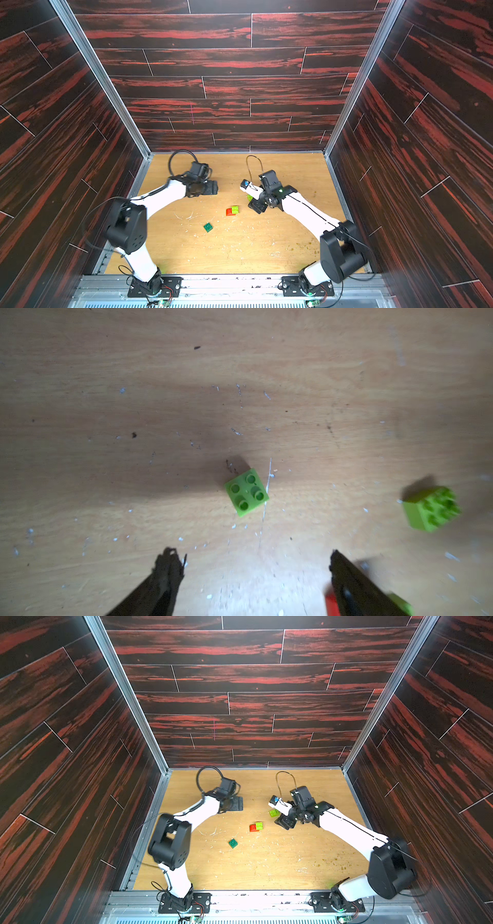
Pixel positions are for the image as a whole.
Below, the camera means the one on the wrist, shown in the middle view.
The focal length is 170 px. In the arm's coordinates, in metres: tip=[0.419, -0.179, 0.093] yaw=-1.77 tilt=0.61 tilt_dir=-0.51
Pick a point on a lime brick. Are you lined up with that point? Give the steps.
Lime brick: pixel (247, 492)
Spot straight below the gripper: (235, 527)
Error right in the picture ≈ 0.008 m
Error up in the picture ≈ 0.033 m
Picture right, in the arm's axes = (cos(yaw), sin(yaw)) = (cos(-1.77), sin(-1.77)) = (-0.198, -0.980)
Picture up, in the arm's axes = (-sin(yaw), cos(yaw)) = (0.980, -0.198)
Move = error right · picture right + error up · picture up = 0.008 · (-0.198, -0.980) + 0.033 · (0.980, -0.198) = (0.031, -0.014) m
Target = tip + move = (0.419, -0.179) + (0.031, -0.014) = (0.450, -0.193) m
Length of the move = √(0.031² + (-0.014)²) = 0.034 m
Lined up (within 0.02 m)? 0.034 ≥ 0.02, so no
